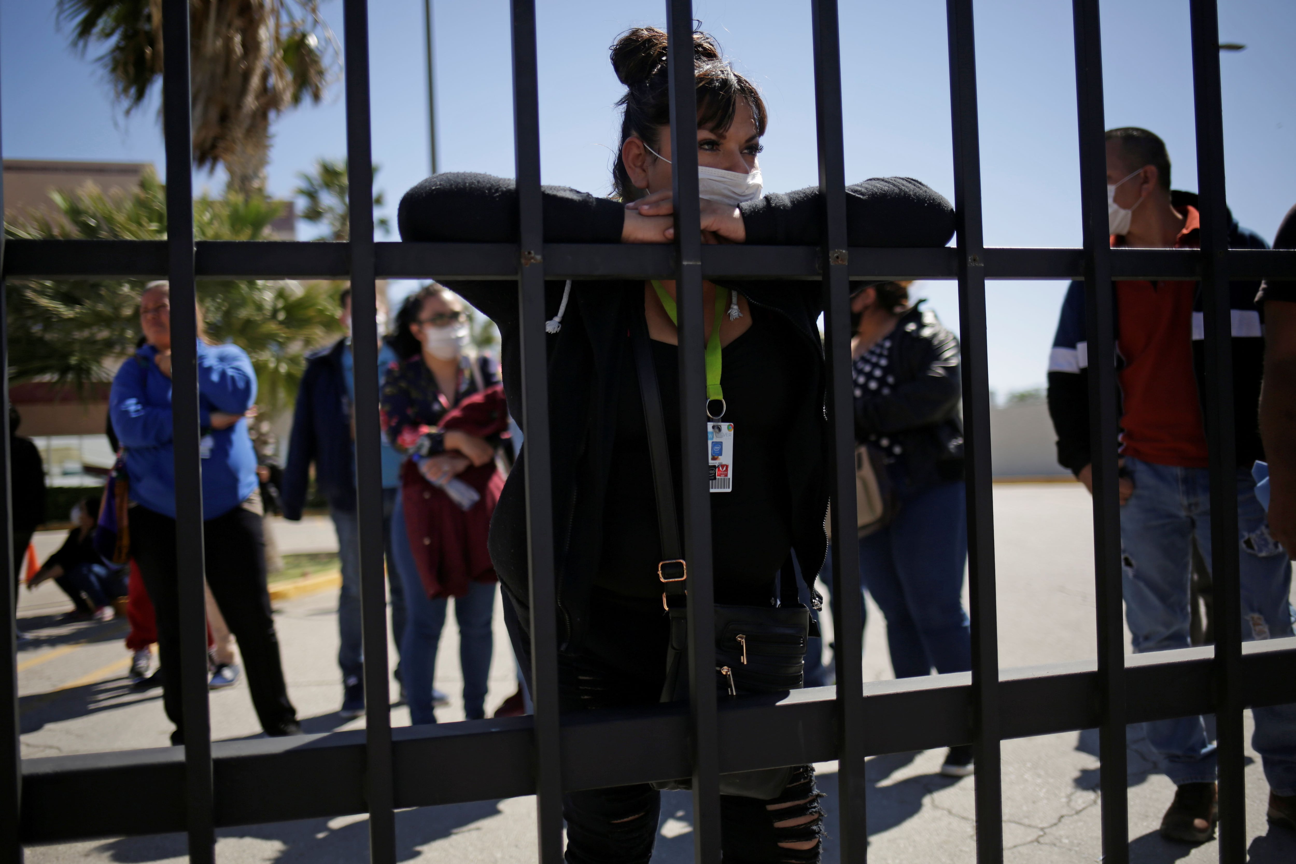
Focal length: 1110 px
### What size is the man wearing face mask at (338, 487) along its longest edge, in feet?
5.2

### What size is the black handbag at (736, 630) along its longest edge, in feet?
2.4

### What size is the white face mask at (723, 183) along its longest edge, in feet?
0.6

